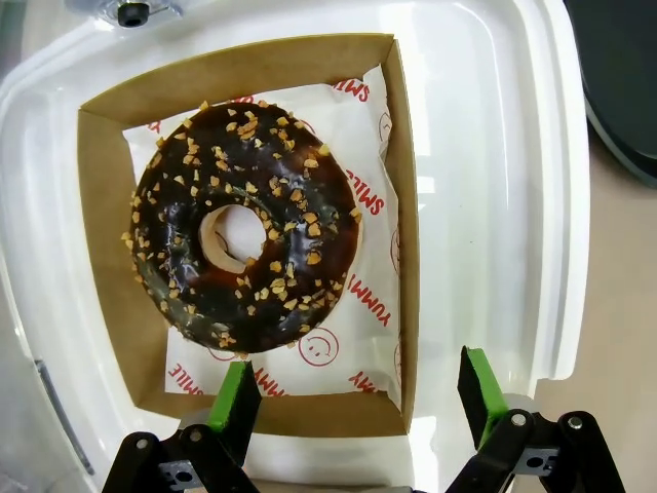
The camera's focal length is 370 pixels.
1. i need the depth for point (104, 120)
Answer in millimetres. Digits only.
135
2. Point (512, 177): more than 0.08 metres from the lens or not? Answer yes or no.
yes
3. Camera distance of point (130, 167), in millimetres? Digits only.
151
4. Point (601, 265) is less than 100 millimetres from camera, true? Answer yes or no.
no
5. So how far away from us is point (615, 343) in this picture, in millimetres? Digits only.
143
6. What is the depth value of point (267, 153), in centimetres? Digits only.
11.5
